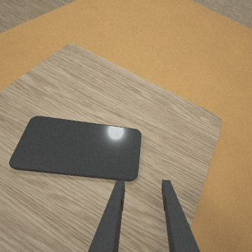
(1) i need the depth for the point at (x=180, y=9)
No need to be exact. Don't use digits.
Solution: forty-three centimetres
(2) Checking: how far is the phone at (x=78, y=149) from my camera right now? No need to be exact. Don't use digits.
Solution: twenty-two centimetres
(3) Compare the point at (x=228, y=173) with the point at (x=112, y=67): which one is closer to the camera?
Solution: the point at (x=228, y=173)
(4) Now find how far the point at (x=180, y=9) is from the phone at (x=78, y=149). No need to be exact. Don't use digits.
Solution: forty-six centimetres
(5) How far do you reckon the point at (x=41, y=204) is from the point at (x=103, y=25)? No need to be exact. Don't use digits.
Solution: thirty-six centimetres
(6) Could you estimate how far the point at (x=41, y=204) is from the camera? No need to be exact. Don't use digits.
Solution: nineteen centimetres
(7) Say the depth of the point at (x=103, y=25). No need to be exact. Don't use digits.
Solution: thirty-seven centimetres
